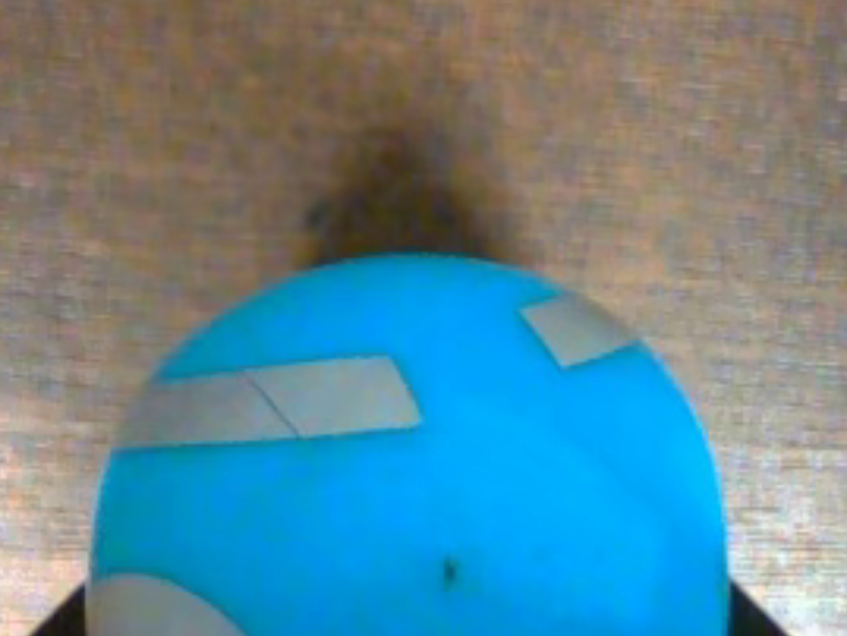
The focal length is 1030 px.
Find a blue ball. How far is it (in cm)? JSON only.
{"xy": [407, 558], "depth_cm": 6.3}
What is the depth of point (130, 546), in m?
0.064
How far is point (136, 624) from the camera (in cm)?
6.2
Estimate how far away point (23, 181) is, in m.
0.114
